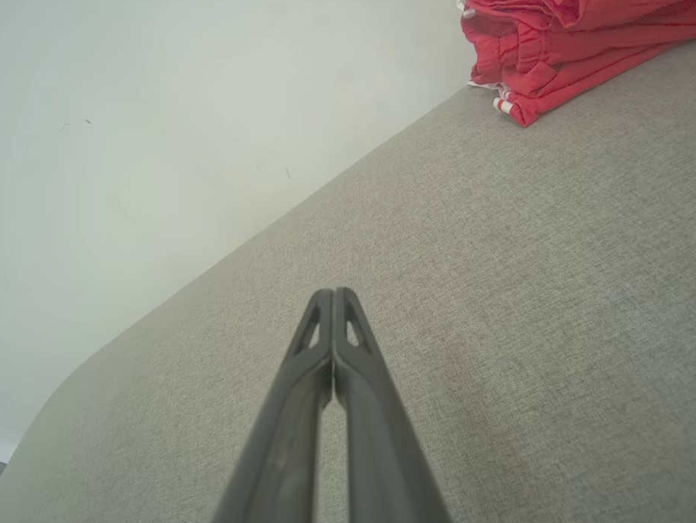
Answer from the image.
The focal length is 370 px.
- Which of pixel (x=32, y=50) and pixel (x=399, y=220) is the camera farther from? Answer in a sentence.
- Pixel (x=32, y=50) is the more distant one.
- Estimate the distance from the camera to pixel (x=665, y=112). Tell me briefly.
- Roughly 21.8 centimeters from the viewpoint.
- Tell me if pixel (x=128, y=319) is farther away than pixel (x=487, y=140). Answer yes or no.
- yes
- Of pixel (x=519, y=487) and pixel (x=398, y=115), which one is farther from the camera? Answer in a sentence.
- Pixel (x=398, y=115) is farther.
